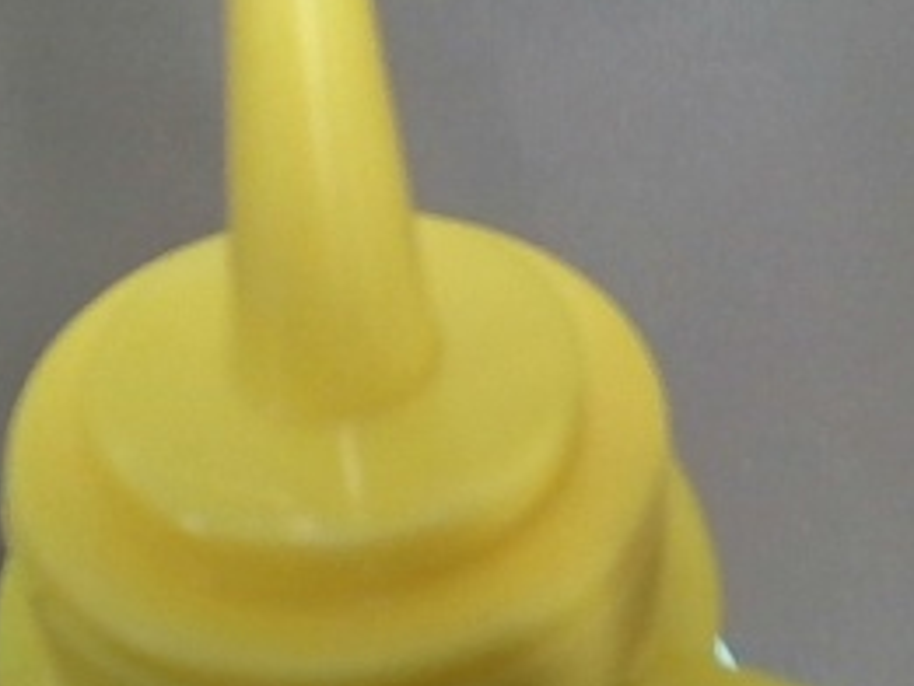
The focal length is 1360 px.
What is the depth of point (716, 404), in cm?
34.5
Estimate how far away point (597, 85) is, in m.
0.329
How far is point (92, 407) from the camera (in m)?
0.080
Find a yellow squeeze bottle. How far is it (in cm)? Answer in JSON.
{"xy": [358, 579], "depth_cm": 7.5}
